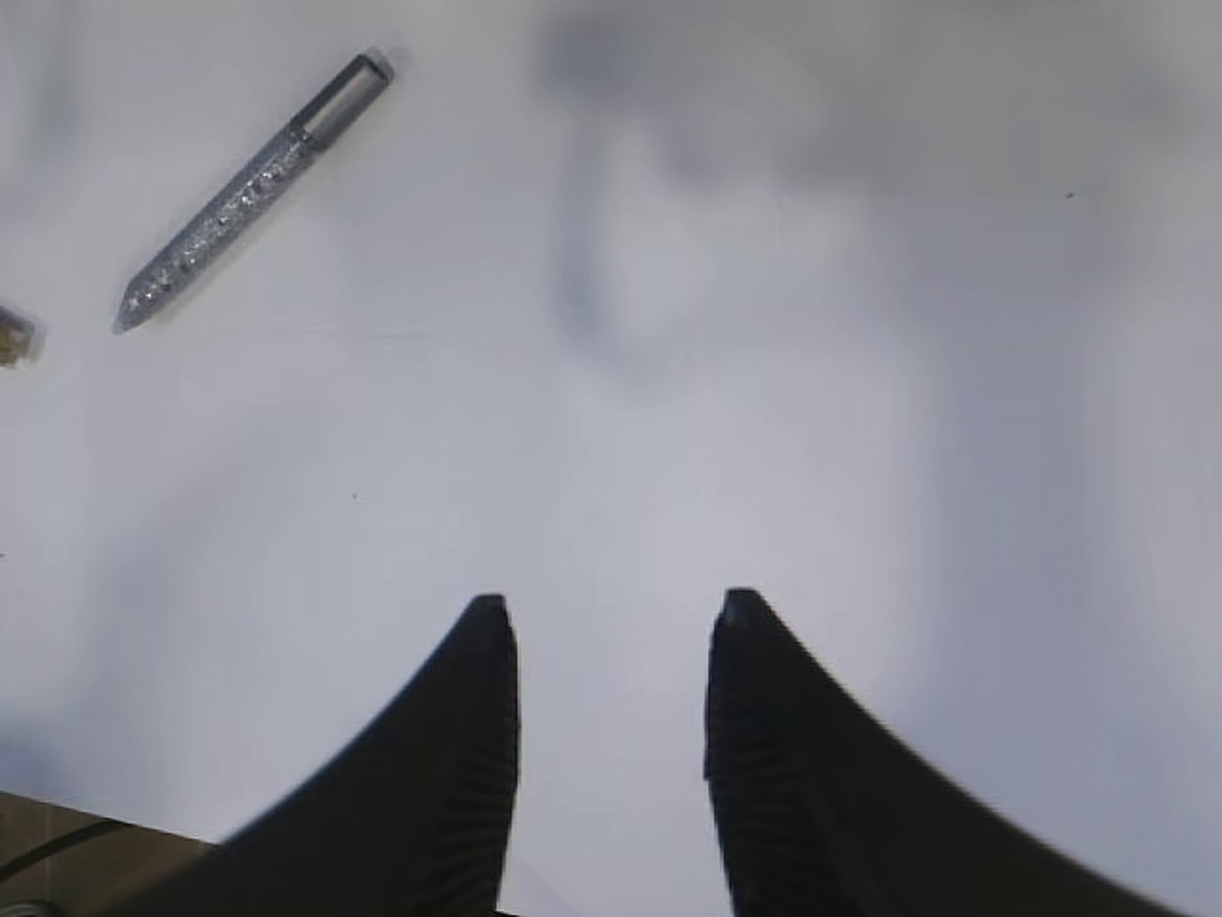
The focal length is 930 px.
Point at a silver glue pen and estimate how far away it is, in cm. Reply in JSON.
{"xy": [350, 94], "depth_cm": 30.1}
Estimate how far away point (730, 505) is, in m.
0.311
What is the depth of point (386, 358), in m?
0.324
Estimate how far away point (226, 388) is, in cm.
33.7
